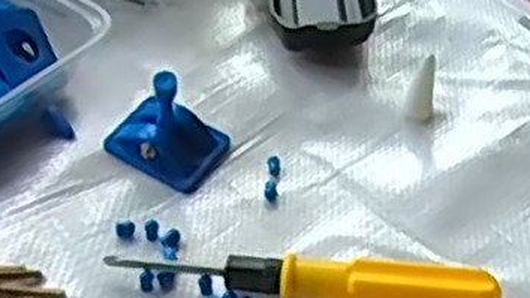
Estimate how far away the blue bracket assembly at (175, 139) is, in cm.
40.5
